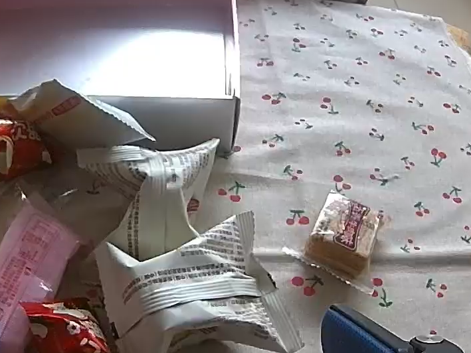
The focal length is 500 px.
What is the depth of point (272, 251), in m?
0.273
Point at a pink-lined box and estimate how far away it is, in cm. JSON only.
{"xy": [143, 38], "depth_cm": 41.5}
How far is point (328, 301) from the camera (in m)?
0.251
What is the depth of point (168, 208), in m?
0.243
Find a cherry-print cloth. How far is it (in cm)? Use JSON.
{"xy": [361, 101], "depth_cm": 35.5}
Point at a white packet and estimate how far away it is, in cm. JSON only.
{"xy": [206, 290], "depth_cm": 21.1}
